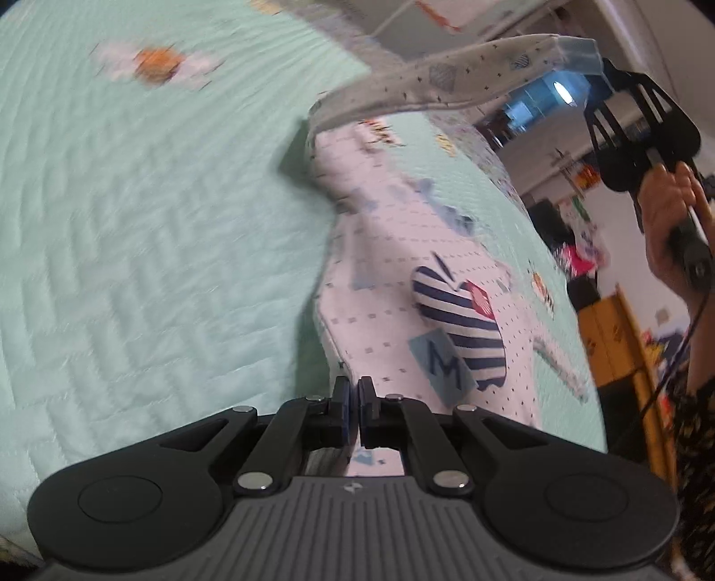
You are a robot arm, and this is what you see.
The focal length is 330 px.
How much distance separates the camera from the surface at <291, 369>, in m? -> Approximately 0.19 meters
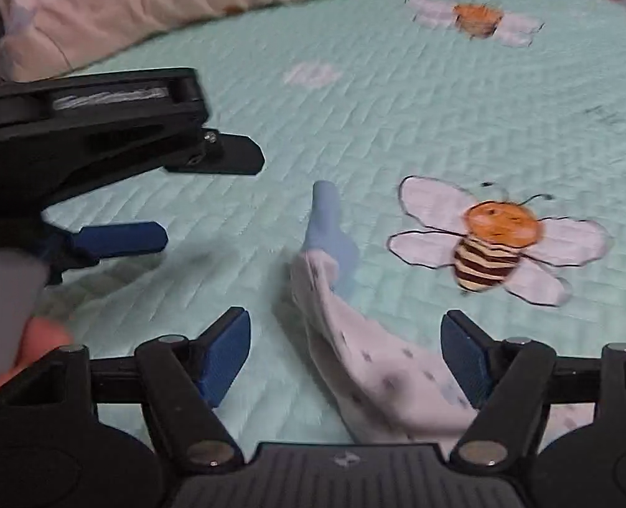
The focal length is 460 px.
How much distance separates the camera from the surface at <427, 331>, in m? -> Approximately 0.24 meters
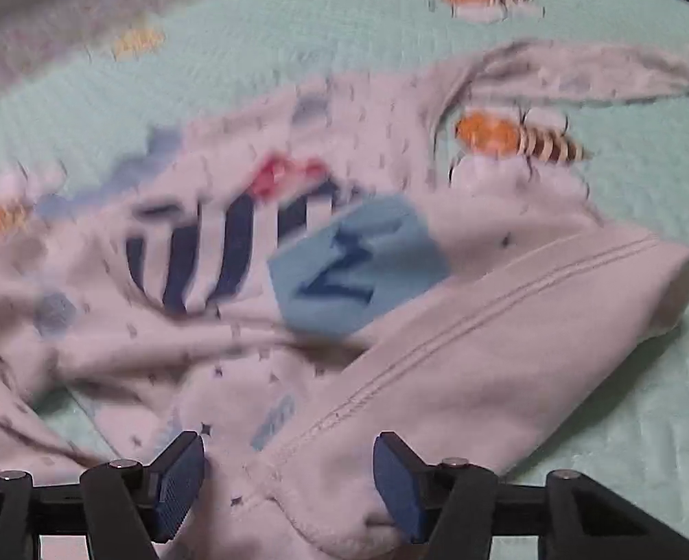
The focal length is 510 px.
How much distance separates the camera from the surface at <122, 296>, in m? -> Approximately 0.23 meters
